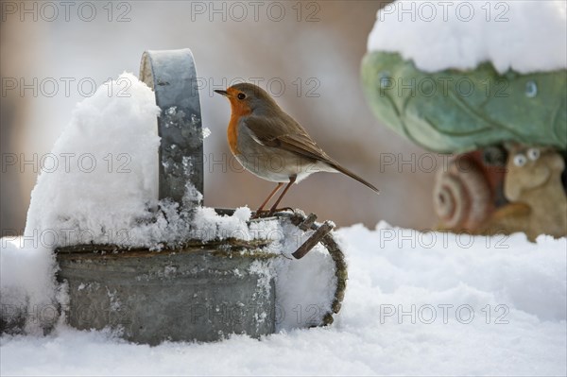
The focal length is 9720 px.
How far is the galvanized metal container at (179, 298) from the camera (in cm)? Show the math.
Edge pixels: (68, 296), (275, 288)
Actual size ≈ 14.1 cm
Apparent size = √((275 - 68)² + (296 - 288)²) = 207 px
Depth = focal length × actual size / apparent size = 9720 × 14.1 / 207 = 662.1 cm
